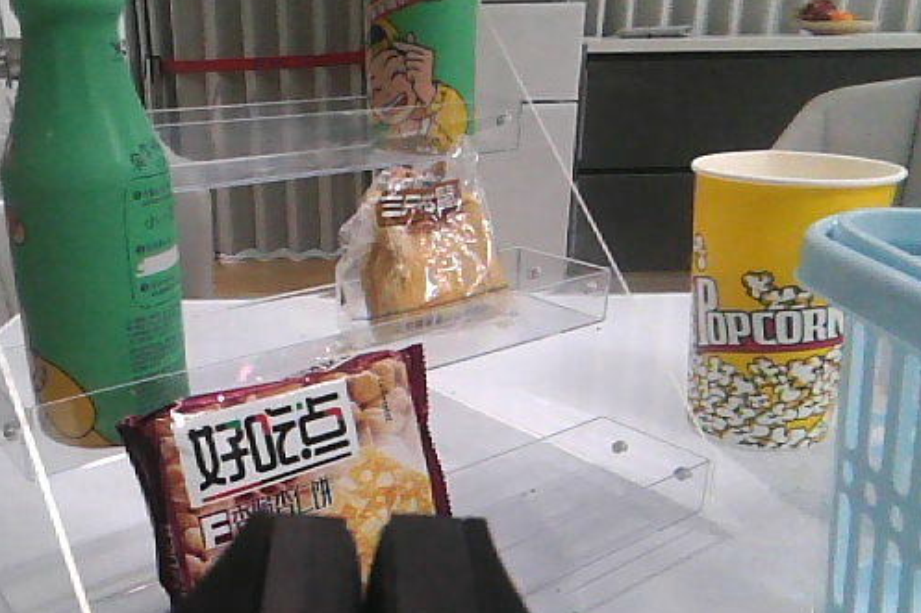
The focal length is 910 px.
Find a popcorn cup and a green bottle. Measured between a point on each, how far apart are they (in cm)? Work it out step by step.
Popcorn cup: pixel (775, 297), depth ≈ 54.9 cm
Green bottle: pixel (95, 212), depth ≈ 34.8 cm
Gap in the image plane ≈ 34.9 cm
Depth gap = 54.9 − 34.8 = 20.1 cm
Straight-line distance = √(gap in the image plane² + depth gap²) = √(34.9² + 20.1²) = 40.3 cm
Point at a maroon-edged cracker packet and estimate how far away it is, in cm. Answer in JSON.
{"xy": [295, 462], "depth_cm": 37.1}
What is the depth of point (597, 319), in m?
0.545
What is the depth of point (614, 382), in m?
0.715
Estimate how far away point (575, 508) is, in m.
0.532
